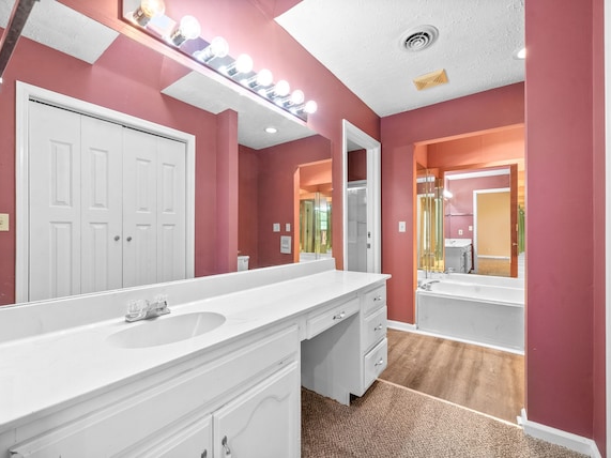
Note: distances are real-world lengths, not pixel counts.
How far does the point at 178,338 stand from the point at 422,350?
2.24 meters

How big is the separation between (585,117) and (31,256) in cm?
232

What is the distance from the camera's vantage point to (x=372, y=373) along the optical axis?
1.82 m

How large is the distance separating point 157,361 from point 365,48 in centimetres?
227

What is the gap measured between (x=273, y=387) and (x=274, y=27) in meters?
2.04

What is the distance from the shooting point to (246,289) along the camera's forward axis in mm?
1516

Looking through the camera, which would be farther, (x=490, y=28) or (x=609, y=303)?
(x=490, y=28)

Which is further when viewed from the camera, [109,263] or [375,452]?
[375,452]

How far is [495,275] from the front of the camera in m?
3.52

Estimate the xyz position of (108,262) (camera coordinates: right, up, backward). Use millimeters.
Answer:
(-729, -126, -1013)

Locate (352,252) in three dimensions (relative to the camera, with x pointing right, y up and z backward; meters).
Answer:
(0.48, -0.24, -2.88)

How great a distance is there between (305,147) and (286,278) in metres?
0.95

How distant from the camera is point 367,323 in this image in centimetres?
176

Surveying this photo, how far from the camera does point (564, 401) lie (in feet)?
4.71

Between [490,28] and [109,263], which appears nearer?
[109,263]

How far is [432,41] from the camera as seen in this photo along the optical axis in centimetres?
197

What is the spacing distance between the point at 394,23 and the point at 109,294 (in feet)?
7.09

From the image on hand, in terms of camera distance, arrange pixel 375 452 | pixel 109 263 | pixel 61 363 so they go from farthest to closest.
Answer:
pixel 375 452, pixel 109 263, pixel 61 363

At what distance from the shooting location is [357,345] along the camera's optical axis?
168 centimetres

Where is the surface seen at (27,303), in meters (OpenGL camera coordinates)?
(-0.87, -0.23, -0.84)

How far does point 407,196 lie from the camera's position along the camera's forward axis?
3060 millimetres

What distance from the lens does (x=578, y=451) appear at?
4.59ft

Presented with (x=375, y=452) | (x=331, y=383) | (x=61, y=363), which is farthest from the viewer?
(x=331, y=383)
